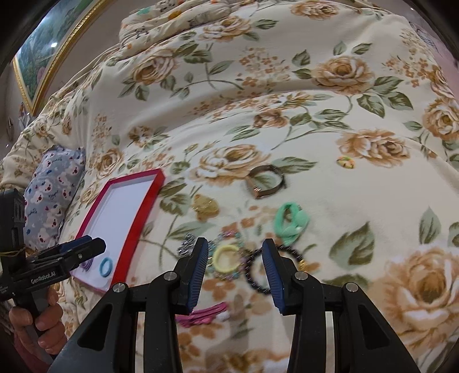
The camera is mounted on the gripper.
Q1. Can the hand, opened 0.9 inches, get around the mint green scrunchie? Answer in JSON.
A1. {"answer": false}

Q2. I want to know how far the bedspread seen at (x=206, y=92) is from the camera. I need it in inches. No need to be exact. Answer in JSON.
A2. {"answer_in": 18}

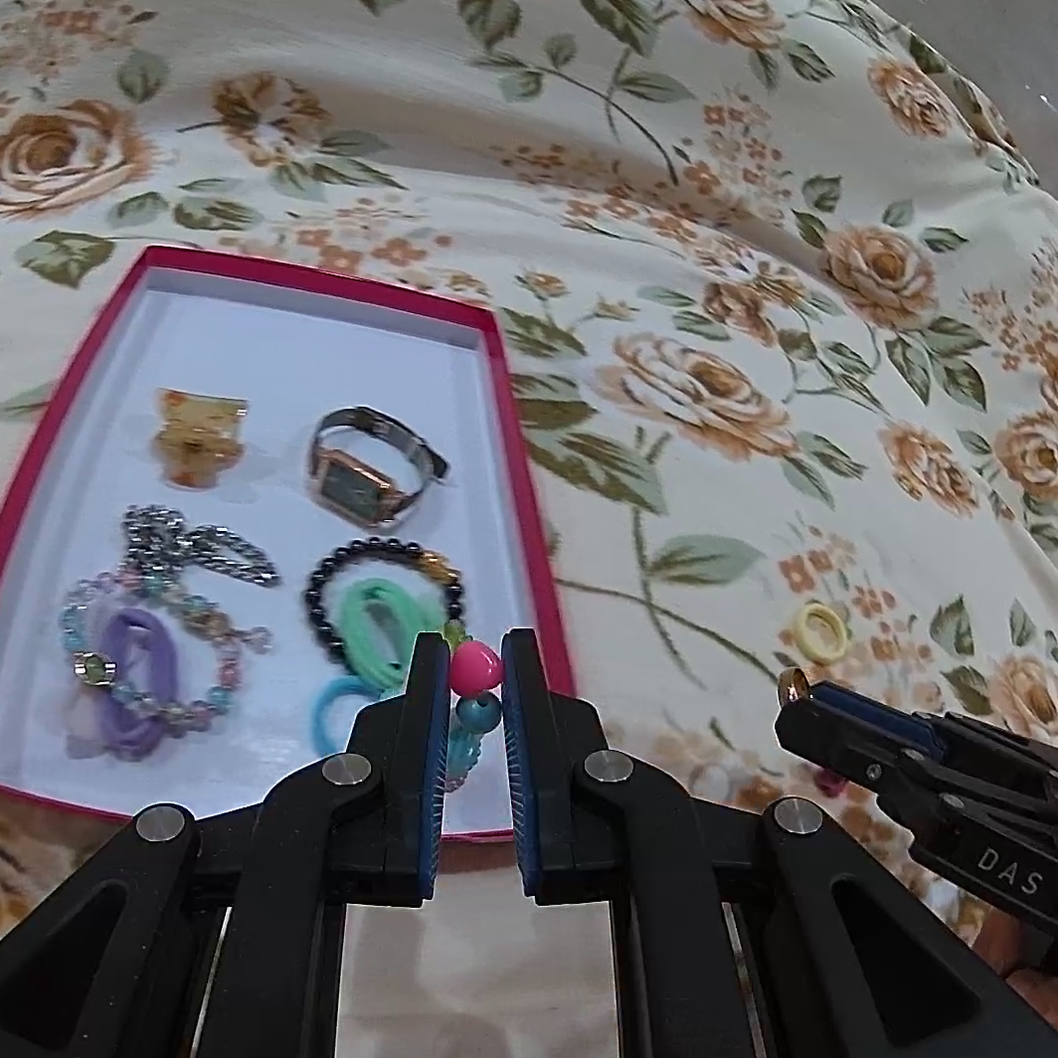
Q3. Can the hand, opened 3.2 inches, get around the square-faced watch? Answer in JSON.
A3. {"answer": true}

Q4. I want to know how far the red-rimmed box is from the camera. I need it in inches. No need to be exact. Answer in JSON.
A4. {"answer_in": 13}

